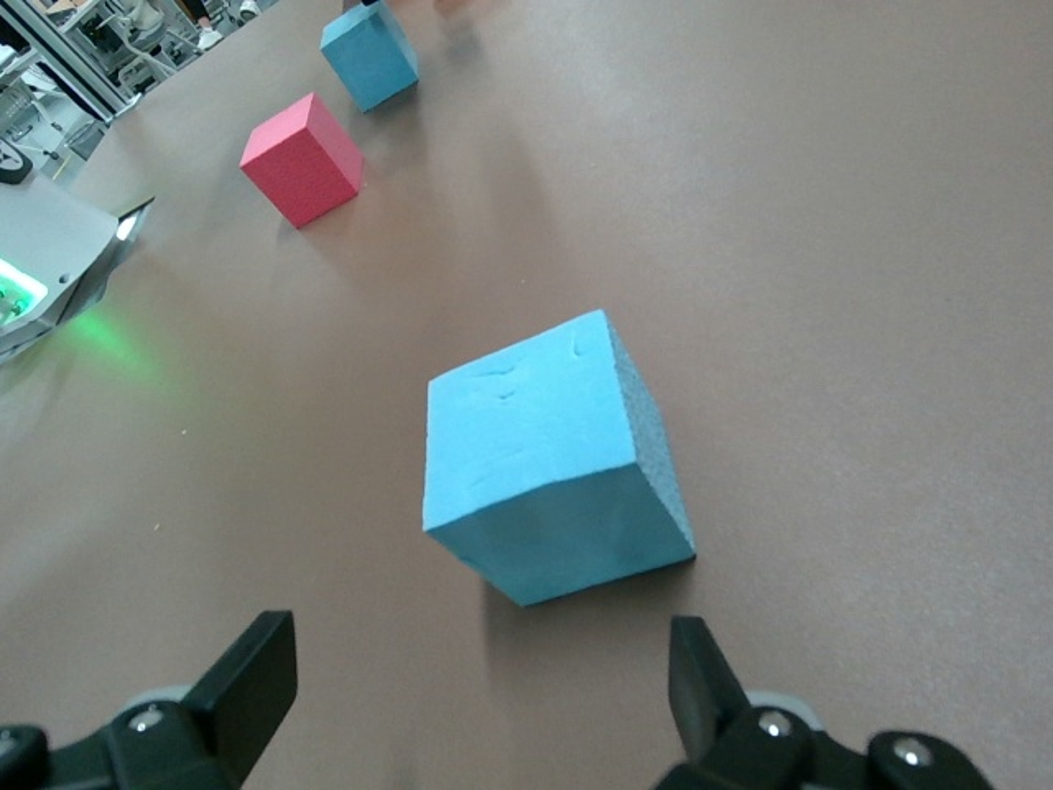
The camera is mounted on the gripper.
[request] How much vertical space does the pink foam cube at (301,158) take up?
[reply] 5.9 cm
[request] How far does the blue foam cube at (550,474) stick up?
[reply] 6.0 cm
